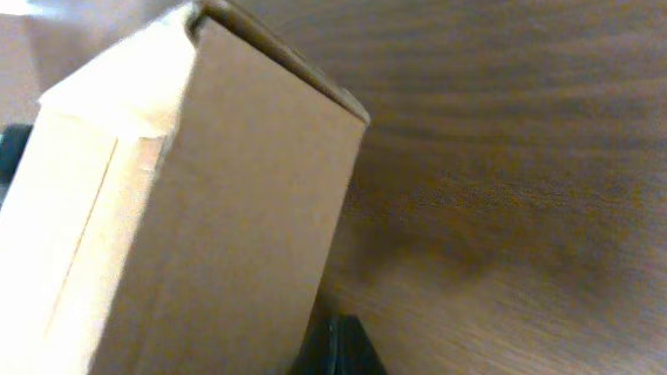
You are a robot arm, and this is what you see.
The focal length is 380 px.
Question: What distance separates pixel (126, 345) from the camera?
Answer: It's 0.060 m away.

Question: Tell me: pixel (382, 54) or pixel (492, 175), which is nearer the camera?
Answer: Pixel (492, 175) is nearer the lens.

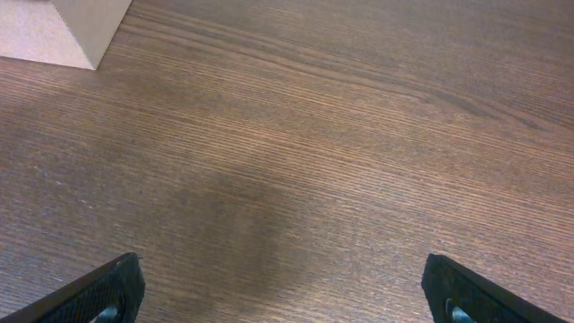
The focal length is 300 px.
Question: What distance separates pixel (479, 267) from the camera?
Answer: It's 0.185 m away.

Question: Tell me: pixel (299, 299) or pixel (119, 85), which is nearer the camera?
Answer: Pixel (299, 299) is nearer the lens.

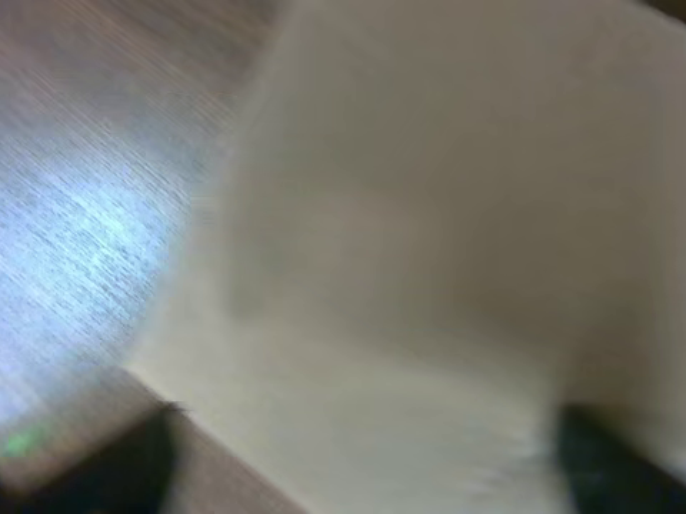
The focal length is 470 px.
Question: What distance separates pixel (20, 150) from the camera?
Answer: It's 0.280 m away.

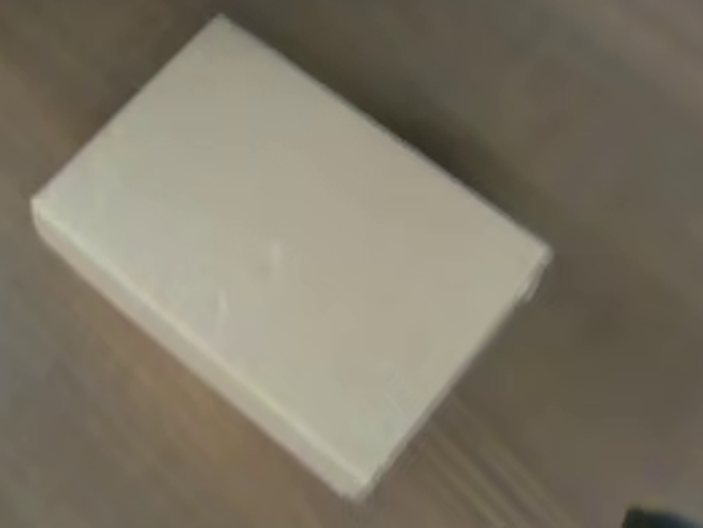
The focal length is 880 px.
Question: What distance separates pixel (677, 340) from the camera?
Answer: It's 0.518 m away.

